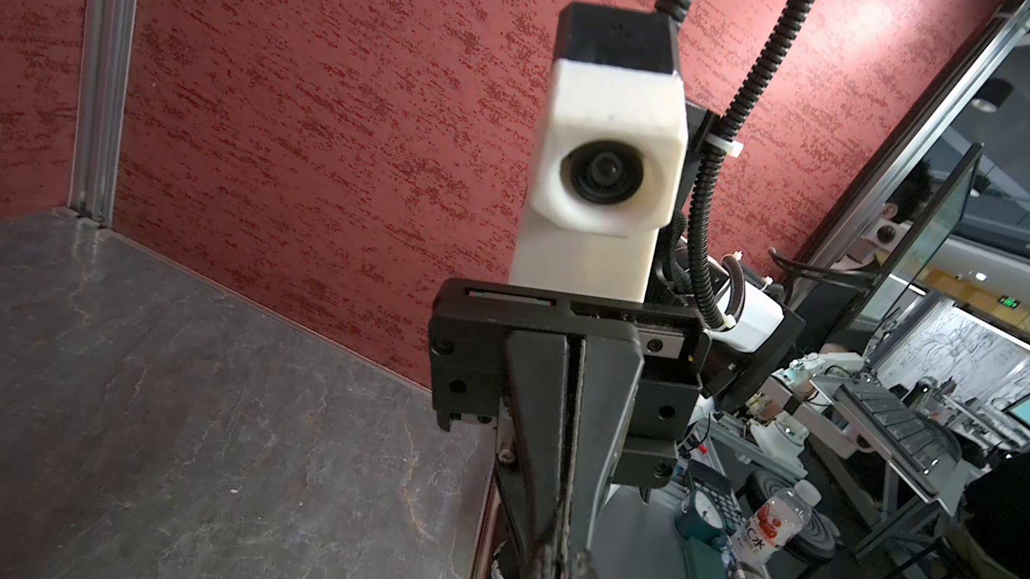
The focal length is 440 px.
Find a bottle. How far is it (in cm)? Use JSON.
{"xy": [782, 516], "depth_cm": 76.0}
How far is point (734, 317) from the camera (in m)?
0.34
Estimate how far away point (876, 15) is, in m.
0.57
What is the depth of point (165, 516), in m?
0.41
